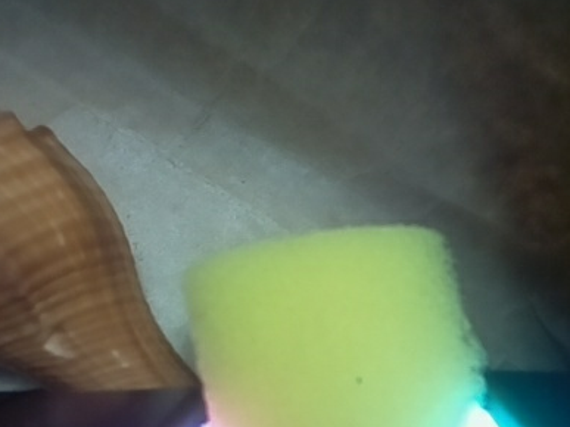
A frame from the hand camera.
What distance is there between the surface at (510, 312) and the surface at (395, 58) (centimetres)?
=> Around 5.2 centimetres
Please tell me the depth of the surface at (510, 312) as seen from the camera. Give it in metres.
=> Around 0.090 metres
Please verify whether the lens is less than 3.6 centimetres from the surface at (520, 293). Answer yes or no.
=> No
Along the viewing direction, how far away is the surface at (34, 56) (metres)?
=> Around 0.085 metres
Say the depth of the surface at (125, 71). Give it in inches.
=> Around 3.5 inches
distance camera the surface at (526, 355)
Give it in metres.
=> Around 0.089 metres
